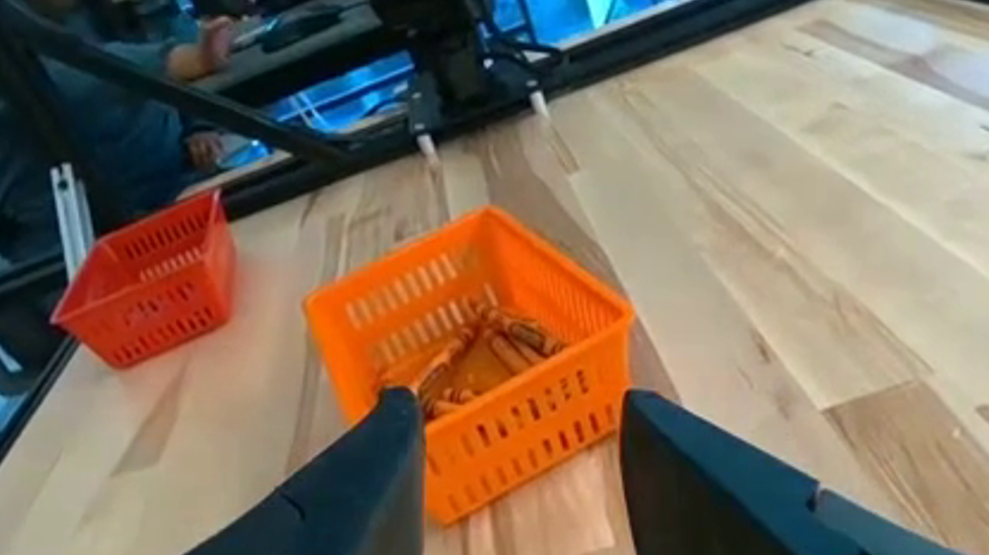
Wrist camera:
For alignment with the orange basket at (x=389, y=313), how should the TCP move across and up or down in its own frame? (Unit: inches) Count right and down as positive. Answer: (-2, 4)
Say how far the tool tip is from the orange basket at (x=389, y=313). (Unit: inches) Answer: 12
